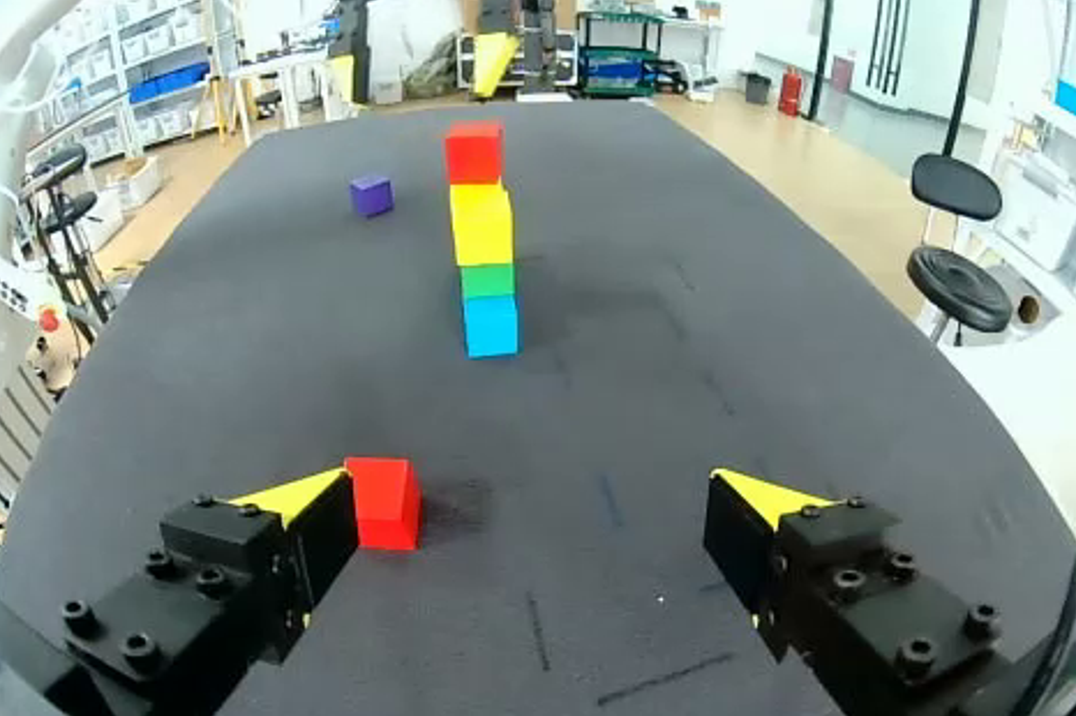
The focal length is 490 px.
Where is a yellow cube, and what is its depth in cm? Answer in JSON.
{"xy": [479, 206], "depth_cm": 25.6}
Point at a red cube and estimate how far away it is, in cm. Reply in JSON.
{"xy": [386, 495], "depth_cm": 18.0}
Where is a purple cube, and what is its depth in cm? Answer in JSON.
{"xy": [372, 195], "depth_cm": 42.7}
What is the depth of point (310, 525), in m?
0.08
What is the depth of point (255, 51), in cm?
331.0
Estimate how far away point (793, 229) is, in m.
0.44
